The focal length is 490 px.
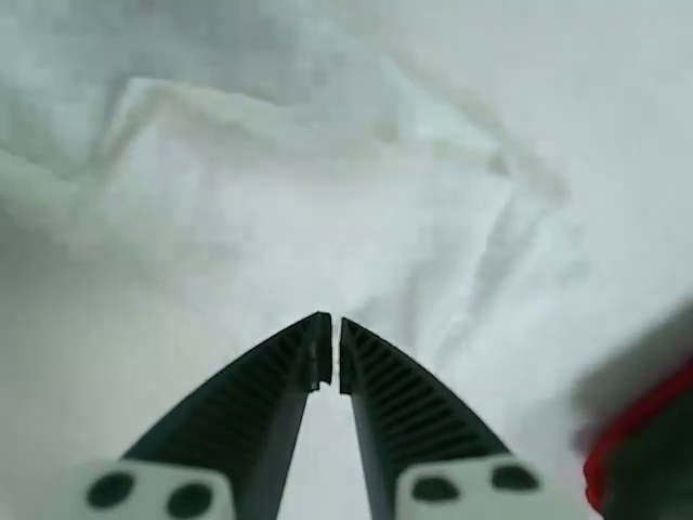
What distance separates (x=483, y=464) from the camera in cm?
7.8

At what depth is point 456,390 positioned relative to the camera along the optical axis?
200 mm

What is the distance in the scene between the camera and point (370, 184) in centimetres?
17.0

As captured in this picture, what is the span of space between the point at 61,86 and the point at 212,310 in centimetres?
9.0

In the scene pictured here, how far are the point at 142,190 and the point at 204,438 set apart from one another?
0.11m

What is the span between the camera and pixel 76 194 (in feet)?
0.56

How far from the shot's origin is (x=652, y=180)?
171mm

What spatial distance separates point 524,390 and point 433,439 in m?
0.13

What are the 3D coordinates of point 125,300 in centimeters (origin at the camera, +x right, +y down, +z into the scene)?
(-8.8, 1.5, 18.5)

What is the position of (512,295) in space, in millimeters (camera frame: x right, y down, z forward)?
(59, 13, 186)

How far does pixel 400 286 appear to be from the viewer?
0.603ft

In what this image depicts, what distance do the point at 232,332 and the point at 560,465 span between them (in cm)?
15.2

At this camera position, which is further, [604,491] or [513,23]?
[604,491]

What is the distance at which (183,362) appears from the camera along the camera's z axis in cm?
19.5

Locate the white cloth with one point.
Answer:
(326, 217)

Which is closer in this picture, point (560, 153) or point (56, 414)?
point (560, 153)

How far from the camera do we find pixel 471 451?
0.08 metres
